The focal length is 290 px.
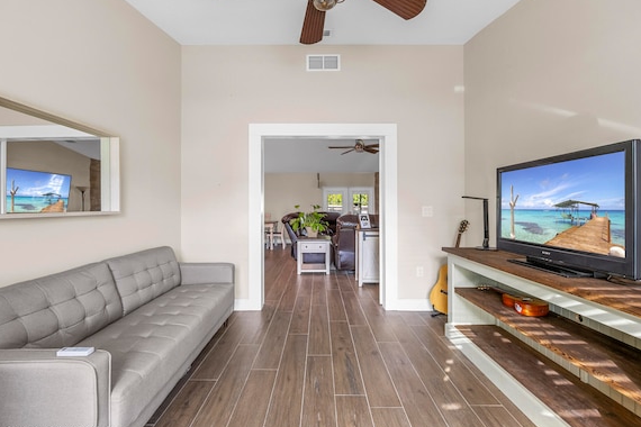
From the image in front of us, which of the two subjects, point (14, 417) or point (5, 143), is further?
point (5, 143)

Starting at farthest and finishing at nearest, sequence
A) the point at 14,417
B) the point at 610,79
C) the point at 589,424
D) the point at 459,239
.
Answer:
the point at 459,239
the point at 610,79
the point at 589,424
the point at 14,417

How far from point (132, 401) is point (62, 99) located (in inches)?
74.8

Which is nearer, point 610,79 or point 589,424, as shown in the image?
point 589,424

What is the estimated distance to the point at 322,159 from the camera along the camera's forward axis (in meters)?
8.53

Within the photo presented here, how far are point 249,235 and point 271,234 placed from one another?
16.4ft

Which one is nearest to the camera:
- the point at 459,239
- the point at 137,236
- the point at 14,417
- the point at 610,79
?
the point at 14,417

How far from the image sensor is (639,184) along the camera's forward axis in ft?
4.33

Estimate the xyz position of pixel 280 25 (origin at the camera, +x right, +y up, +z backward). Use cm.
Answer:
(-40, 187, -290)

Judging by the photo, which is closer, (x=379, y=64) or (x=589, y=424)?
(x=589, y=424)

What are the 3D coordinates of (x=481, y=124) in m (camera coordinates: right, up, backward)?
(1.66, 0.92, -3.01)

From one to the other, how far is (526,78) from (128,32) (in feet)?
11.2

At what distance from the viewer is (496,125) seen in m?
2.80

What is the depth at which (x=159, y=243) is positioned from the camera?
116 inches

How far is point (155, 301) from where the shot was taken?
2284mm

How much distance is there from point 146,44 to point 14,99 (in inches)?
61.7

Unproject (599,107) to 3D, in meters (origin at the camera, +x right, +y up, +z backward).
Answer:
(1.76, 0.67, -1.85)

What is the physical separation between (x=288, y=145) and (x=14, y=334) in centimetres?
650

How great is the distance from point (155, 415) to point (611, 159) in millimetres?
2789

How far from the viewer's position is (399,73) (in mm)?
3295

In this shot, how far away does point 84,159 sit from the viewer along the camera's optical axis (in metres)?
2.08

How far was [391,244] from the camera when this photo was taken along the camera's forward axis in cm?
334

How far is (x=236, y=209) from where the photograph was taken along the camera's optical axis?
336 centimetres
